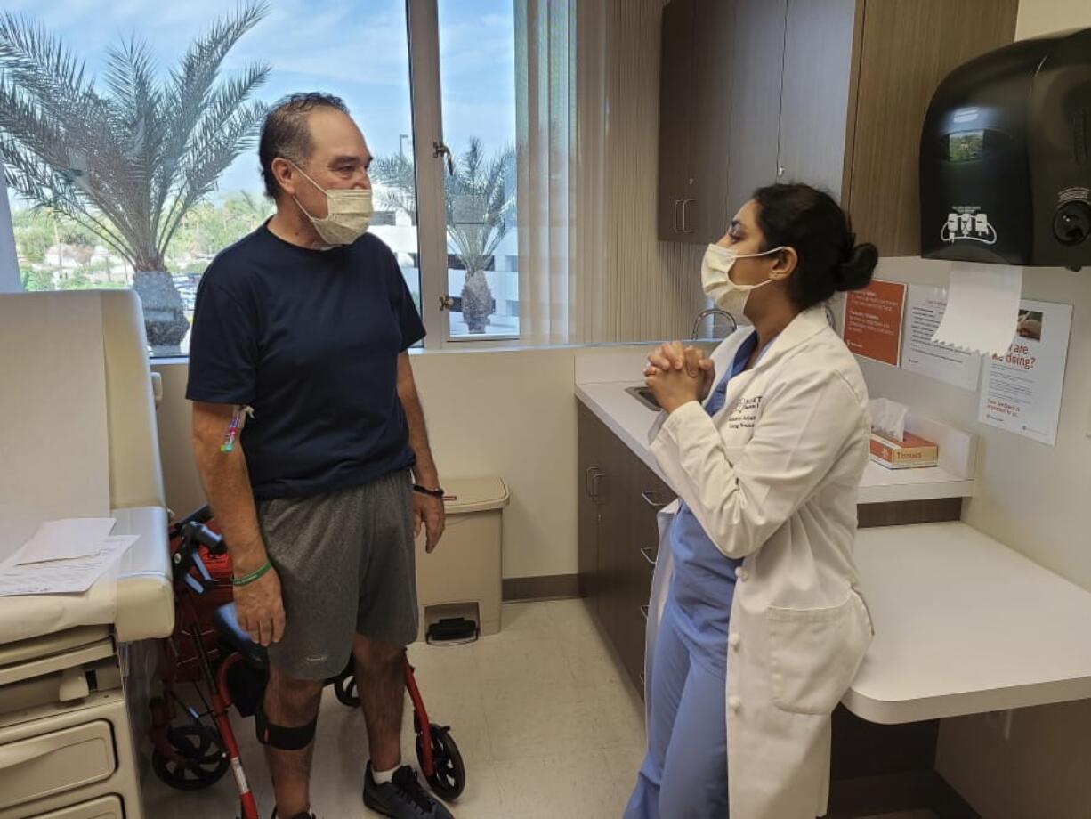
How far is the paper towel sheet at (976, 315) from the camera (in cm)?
149.6
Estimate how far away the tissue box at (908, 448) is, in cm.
183.3
